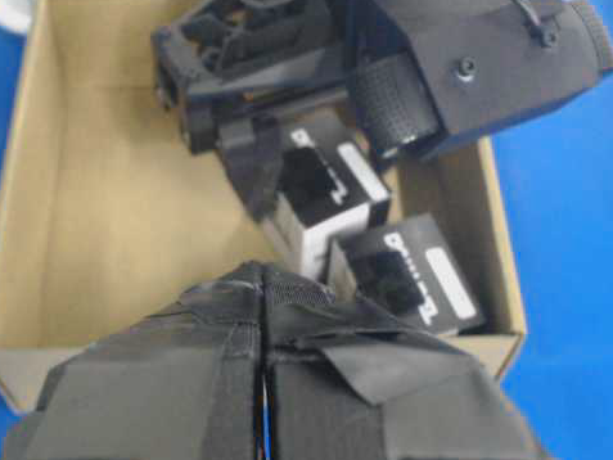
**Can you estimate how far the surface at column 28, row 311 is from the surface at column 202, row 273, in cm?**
approximately 8.5 centimetres

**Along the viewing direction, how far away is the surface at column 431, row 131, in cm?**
approximately 29.3 centimetres

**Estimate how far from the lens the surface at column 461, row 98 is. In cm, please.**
approximately 29.0 centimetres

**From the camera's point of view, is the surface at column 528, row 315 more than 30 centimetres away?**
yes

